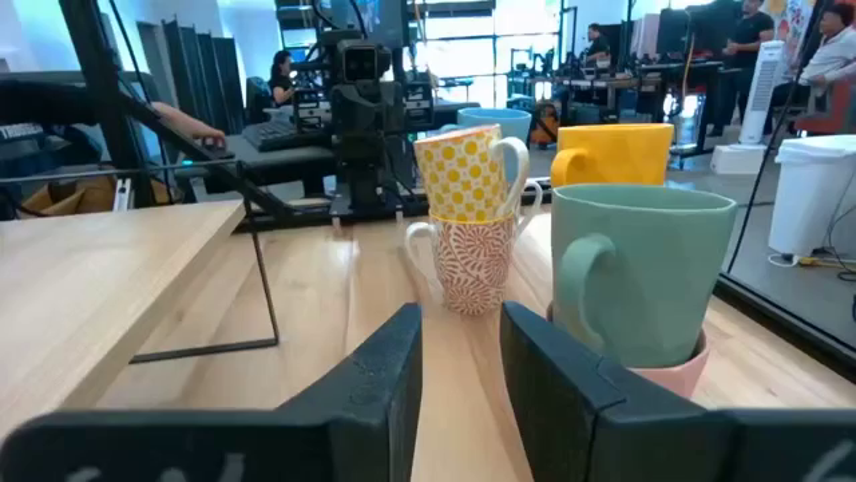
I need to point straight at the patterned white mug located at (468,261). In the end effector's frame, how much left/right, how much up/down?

0.031 meters to the right and 0.109 meters down.

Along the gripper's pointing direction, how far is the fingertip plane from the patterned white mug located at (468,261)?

0.299 meters.

